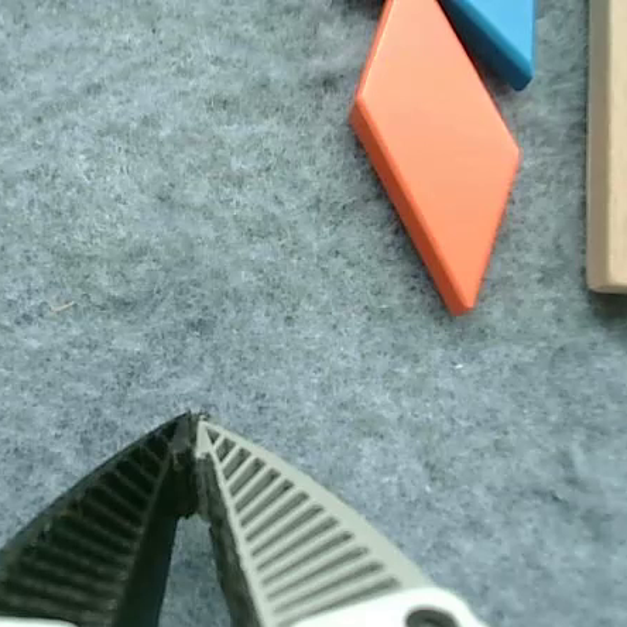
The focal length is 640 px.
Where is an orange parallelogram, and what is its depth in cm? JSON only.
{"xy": [442, 148], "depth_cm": 12.7}
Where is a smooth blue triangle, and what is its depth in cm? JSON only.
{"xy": [494, 28], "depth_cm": 12.9}
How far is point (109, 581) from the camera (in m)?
0.086
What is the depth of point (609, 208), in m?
0.123
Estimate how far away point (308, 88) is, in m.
0.139
